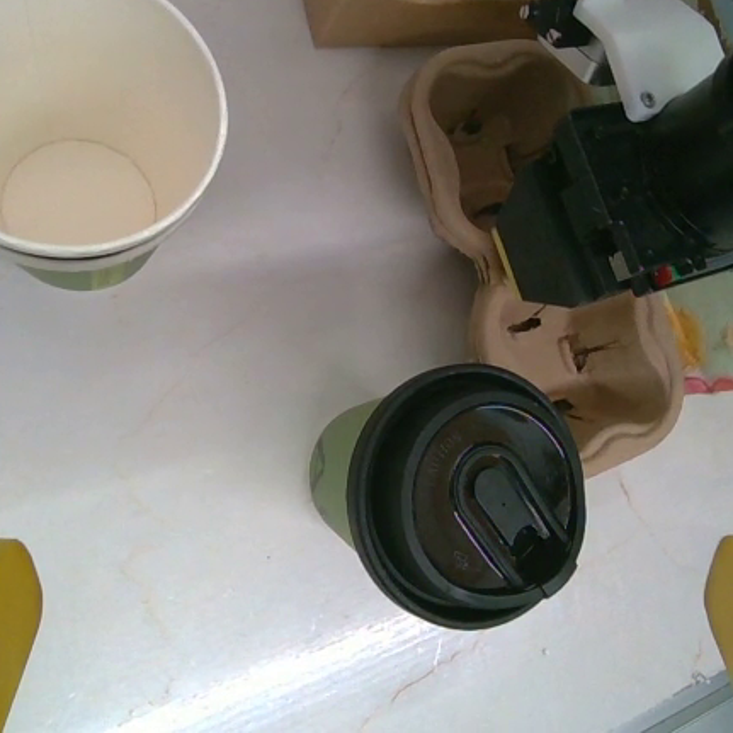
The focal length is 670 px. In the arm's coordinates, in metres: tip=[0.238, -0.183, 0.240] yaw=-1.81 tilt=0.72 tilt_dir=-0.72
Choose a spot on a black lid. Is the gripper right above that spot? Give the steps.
Black lid: pixel (466, 490)
Where the gripper would land: (184, 487)
Error right in the picture ≈ 0.074 m
Error up in the picture ≈ 0.003 m
Picture right, in the arm's axes = (cos(yaw), sin(yaw)) = (cos(-1.81), sin(-1.81)) = (-0.237, -0.972)
Picture up, in the arm's axes = (-sin(yaw), cos(yaw)) = (0.972, -0.237)
Move = error right × picture right + error up × picture up = 0.074 × (-0.237, -0.972) + 0.003 × (0.972, -0.237) = (-0.015, -0.073) m
Target = tip + move = (0.238, -0.183) + (-0.015, -0.073) = (0.223, -0.256) m
Distance to move = √((-0.015)² + (-0.073)²) = 0.075 m
Lined up (within 0.02 m)? 0.075 ≥ 0.02, so no
